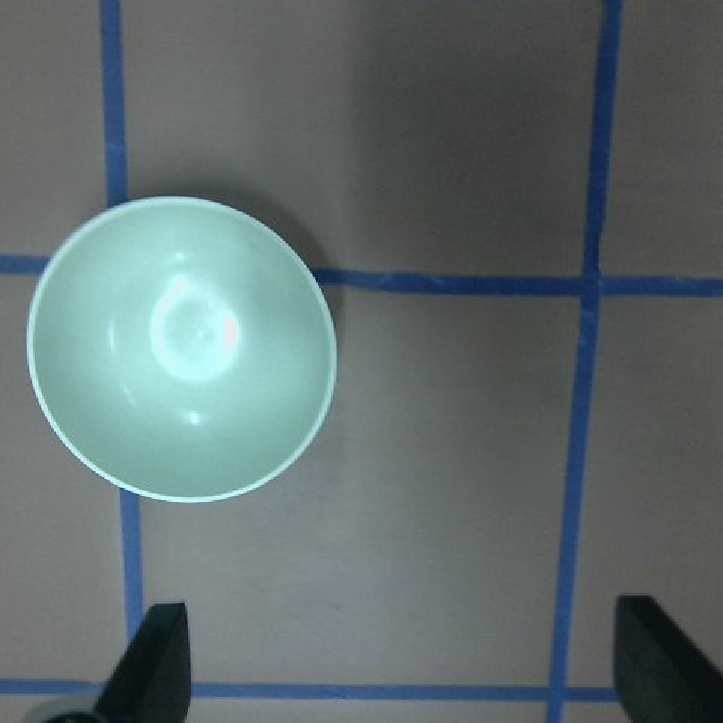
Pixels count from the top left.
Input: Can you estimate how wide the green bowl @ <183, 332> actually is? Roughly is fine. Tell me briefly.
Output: Probably around 13 centimeters.
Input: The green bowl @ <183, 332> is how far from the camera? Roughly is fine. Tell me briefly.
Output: 35 centimeters or so.
